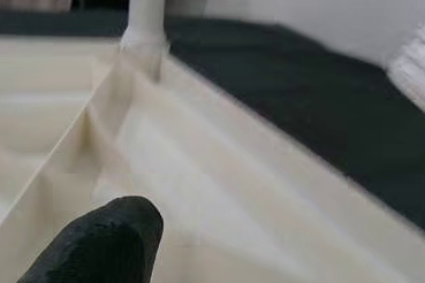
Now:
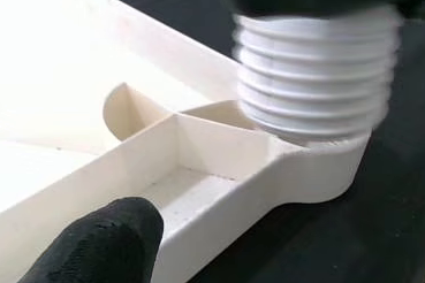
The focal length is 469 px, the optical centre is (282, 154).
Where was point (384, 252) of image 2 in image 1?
out of view
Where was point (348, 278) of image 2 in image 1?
out of view
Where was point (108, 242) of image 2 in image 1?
on the gripper
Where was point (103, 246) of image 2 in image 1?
on the gripper
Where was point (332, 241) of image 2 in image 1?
out of view
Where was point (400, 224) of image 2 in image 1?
out of view
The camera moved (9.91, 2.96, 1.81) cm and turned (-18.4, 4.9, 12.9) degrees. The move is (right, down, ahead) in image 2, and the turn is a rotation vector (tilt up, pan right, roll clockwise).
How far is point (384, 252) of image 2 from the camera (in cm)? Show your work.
Match in image 1: out of view, so can't triangulate
Depth by eye ≈ 23.1 cm
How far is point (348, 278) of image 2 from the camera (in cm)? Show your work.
Match in image 1: out of view, so can't triangulate
Depth by eye ≈ 21.7 cm
